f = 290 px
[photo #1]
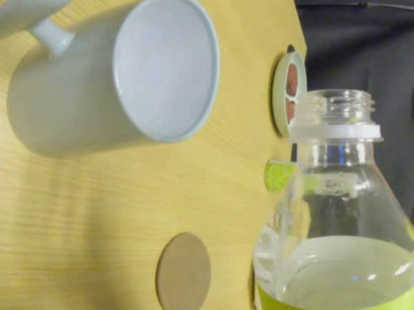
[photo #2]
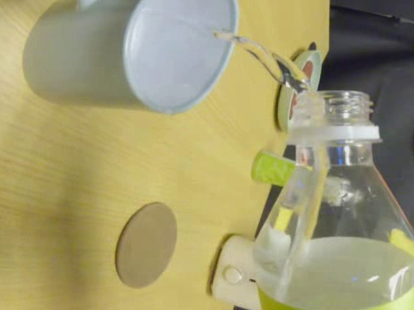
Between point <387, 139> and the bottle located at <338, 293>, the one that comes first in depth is the bottle located at <338, 293>.
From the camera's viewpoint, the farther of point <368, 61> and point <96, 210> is point <368, 61>.
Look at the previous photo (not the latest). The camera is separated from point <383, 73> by 71.3 cm.
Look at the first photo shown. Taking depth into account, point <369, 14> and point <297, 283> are 101.7 cm apart.
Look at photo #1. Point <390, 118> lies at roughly 68.3 cm from the camera.
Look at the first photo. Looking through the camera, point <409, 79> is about 67.9 cm away.
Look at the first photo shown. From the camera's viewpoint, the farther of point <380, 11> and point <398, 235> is point <380, 11>.
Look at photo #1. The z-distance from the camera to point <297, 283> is 7.9 cm.
